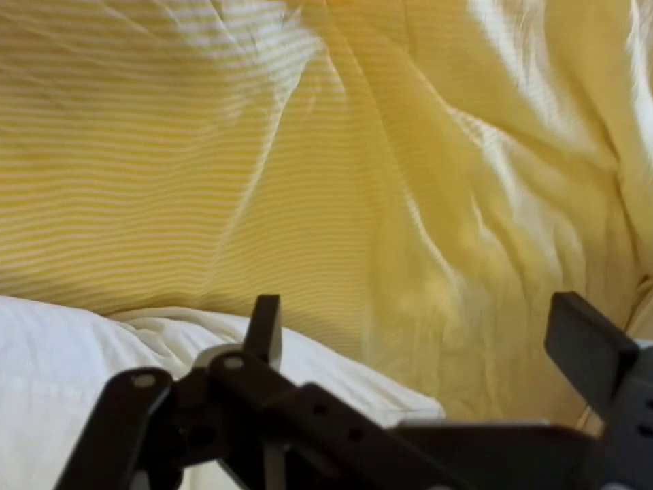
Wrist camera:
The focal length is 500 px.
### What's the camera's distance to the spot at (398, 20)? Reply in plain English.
It's about 442mm away.

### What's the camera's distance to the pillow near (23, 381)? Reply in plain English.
It's about 296mm away.

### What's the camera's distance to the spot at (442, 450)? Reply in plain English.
It's about 89mm away.

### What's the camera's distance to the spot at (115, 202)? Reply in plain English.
It's about 370mm away.

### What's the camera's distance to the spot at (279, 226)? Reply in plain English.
It's about 471mm away.

